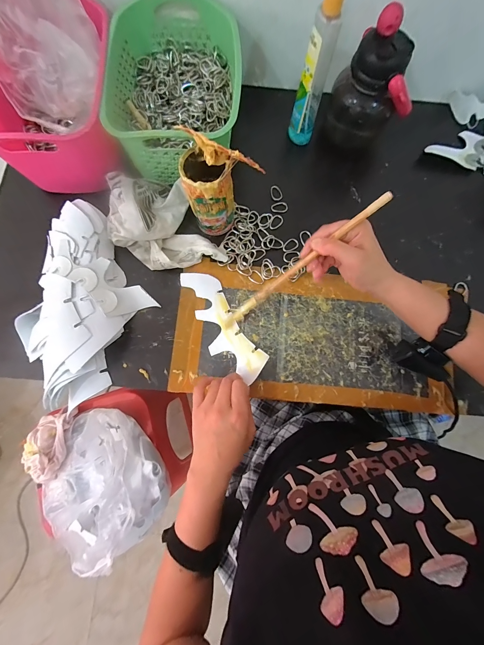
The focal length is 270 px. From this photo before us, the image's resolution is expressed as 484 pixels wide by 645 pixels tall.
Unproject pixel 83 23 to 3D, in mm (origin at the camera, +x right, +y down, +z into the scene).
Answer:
(-242, -458, 410)

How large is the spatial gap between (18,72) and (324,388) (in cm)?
66.7

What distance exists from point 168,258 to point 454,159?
1.785ft

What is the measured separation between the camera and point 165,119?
456 mm

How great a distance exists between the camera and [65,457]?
1.941 ft

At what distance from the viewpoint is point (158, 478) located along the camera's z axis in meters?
0.58

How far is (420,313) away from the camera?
13.07 inches

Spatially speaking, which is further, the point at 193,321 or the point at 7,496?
the point at 7,496

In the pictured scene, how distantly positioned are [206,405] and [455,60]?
0.74 metres

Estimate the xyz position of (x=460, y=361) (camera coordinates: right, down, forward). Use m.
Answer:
(0.278, 0.049, 0.341)

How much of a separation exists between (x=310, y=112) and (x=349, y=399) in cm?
48.7

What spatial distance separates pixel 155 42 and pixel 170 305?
461 millimetres

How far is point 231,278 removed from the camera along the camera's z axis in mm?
444

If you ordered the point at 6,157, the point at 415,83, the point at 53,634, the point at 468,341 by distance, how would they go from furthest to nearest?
1. the point at 53,634
2. the point at 415,83
3. the point at 6,157
4. the point at 468,341

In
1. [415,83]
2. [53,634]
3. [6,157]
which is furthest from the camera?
[53,634]

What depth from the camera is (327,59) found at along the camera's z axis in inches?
15.33

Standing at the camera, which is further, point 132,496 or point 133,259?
point 132,496

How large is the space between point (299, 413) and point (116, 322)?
36.7 centimetres

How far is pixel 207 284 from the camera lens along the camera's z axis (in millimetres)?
432

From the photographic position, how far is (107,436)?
1.933 ft

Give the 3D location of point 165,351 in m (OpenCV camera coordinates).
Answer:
(-0.118, 0.045, 0.416)

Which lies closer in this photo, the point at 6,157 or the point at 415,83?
the point at 6,157

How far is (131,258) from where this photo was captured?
1.482 ft
